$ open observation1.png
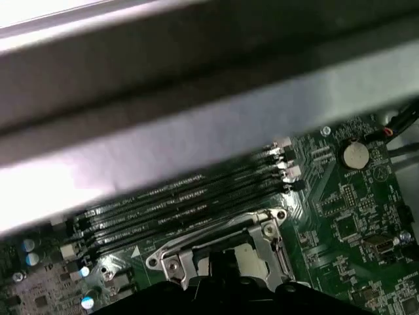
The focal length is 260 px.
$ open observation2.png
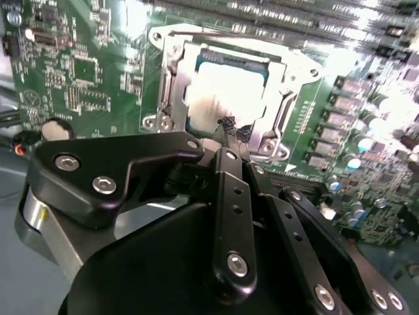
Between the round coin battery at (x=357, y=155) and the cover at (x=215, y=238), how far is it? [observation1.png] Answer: roughly 11.7 cm
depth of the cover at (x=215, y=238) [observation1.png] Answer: roughly 17.6 cm
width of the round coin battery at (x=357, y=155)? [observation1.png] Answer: roughly 2.0 cm
